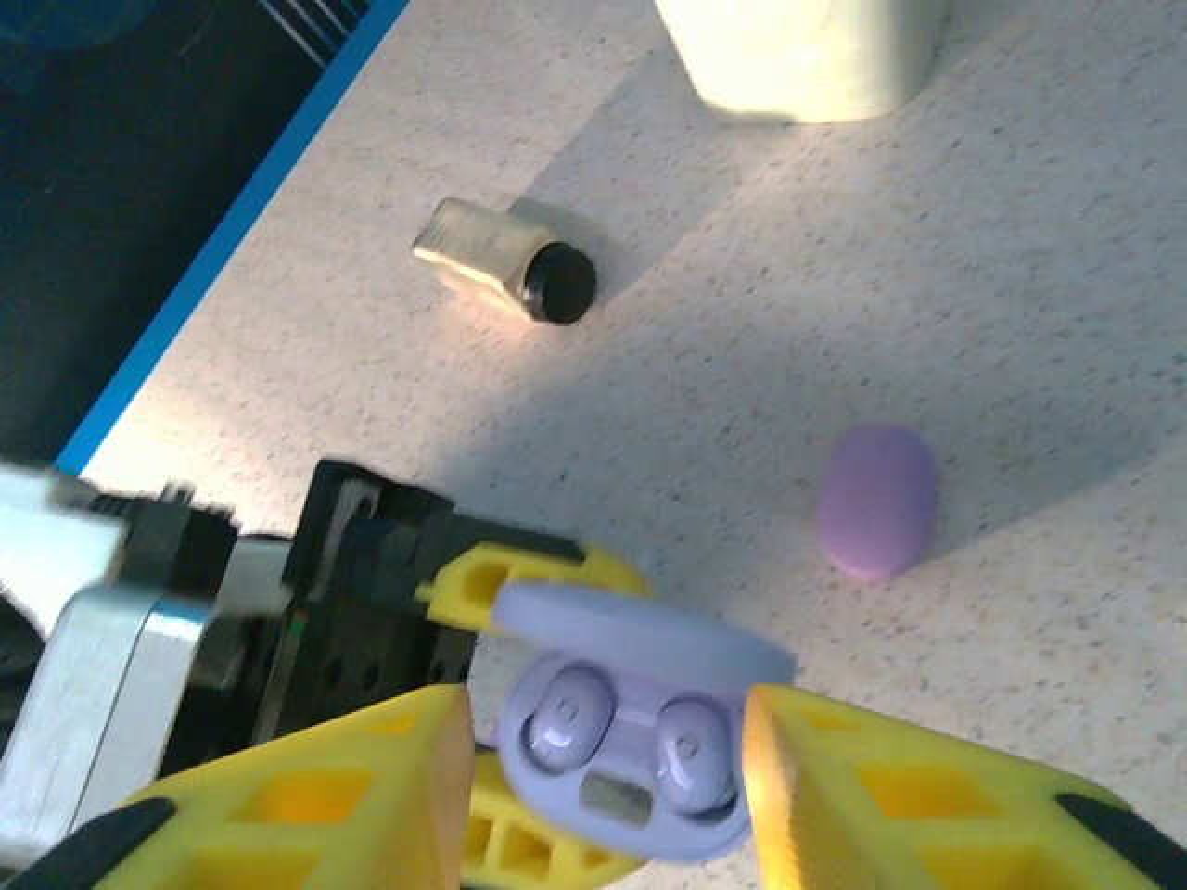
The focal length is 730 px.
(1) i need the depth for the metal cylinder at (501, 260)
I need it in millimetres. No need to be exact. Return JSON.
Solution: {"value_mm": 378}
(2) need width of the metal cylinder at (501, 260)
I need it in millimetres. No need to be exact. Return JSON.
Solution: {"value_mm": 46}
